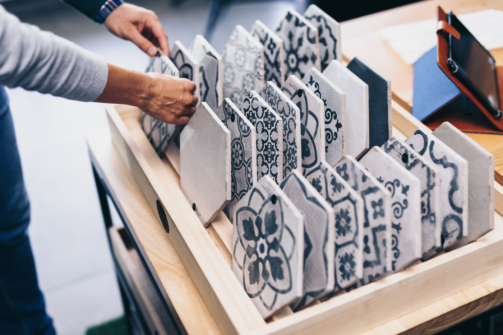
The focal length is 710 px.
Work out how long the blue and white patterned tile at pixel 268,247 is.
[1] 22 centimeters [2] 55 centimeters [3] 35 centimeters
1

Tell me the distance from the camera to the blue and white patterned tile at pixel 268,247.
[1] 201 centimeters [2] 353 centimeters [3] 65 centimeters [4] 115 centimeters
4

